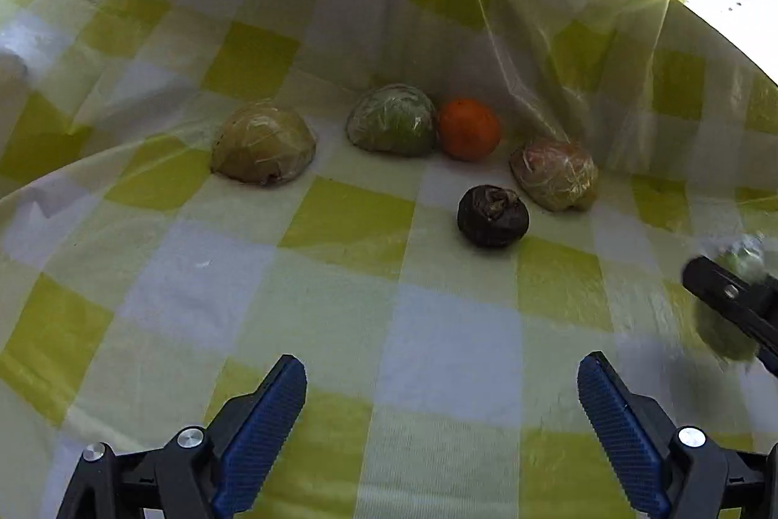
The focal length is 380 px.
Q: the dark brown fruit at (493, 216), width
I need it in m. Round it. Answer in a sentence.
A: In reality, the dark brown fruit at (493, 216) is 0.04 m wide.
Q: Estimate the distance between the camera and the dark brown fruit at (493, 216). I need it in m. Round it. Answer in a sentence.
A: Along the camera's viewing axis, the dark brown fruit at (493, 216) is 0.19 m out.
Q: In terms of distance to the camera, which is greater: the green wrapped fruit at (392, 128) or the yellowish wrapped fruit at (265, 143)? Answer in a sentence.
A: As for the green wrapped fruit at (392, 128) and the yellowish wrapped fruit at (265, 143), the farther away is the green wrapped fruit.
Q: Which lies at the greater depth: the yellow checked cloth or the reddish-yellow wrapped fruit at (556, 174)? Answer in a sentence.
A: Between the yellow checked cloth and the reddish-yellow wrapped fruit at (556, 174), the one lying at greater depth is the reddish-yellow wrapped fruit.
